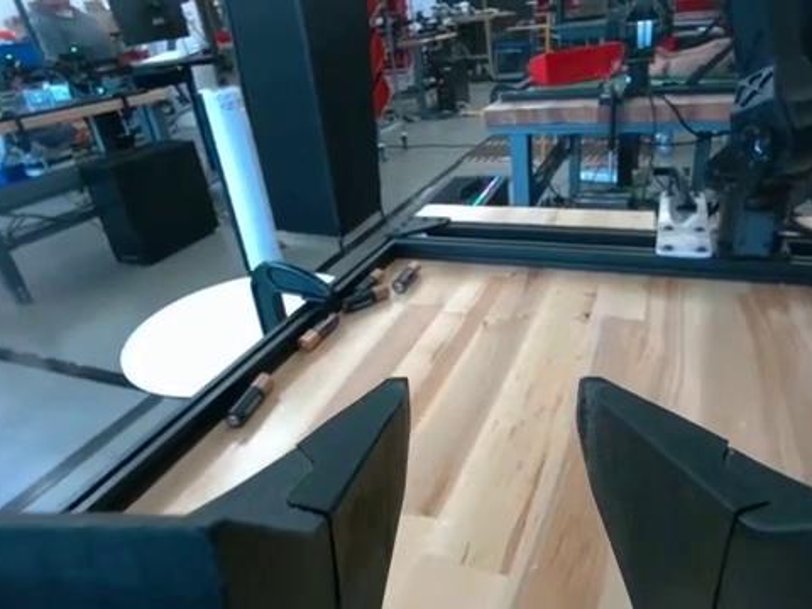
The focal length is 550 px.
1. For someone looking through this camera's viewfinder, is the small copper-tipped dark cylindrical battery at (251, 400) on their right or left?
Left.
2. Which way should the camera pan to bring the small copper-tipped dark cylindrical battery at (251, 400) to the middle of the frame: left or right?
Left.
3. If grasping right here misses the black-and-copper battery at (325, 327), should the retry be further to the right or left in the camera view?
Left.
